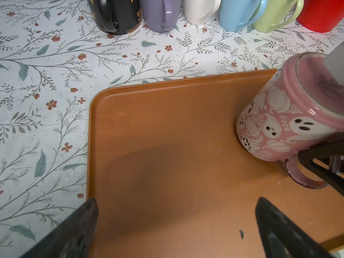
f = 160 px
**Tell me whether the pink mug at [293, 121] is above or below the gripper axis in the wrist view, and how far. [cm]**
up 1.3 centimetres

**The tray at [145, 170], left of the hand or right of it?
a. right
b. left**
b.

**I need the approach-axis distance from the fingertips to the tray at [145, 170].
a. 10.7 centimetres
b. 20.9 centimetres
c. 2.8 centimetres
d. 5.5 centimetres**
a.

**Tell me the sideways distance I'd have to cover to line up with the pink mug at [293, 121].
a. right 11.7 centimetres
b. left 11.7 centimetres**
a.

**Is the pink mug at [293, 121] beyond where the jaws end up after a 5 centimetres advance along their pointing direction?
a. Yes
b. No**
a.

